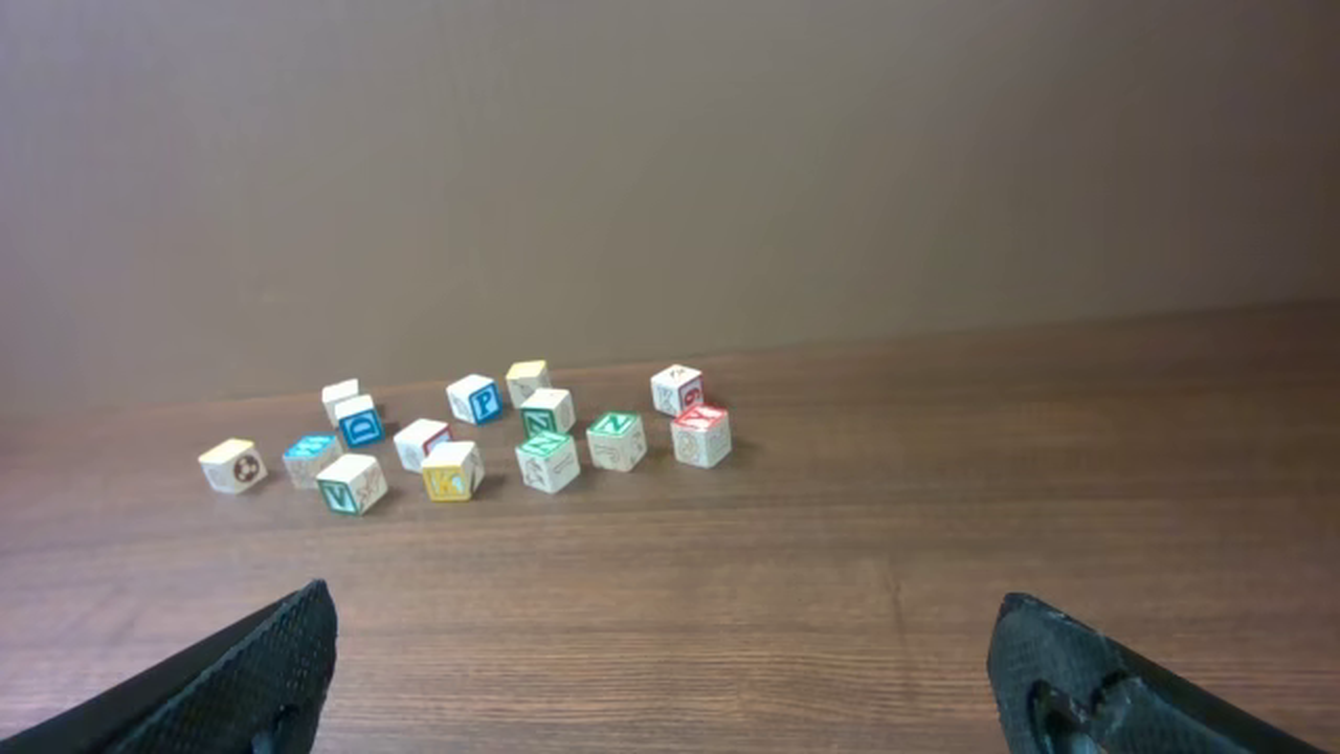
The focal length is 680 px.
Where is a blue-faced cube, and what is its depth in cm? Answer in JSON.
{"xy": [315, 451], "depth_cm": 50.9}
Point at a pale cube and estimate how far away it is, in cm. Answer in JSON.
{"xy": [616, 438], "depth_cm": 46.7}
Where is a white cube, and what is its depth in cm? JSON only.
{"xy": [231, 461], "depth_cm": 51.7}
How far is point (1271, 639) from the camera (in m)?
0.286
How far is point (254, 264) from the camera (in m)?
0.645
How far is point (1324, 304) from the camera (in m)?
0.554
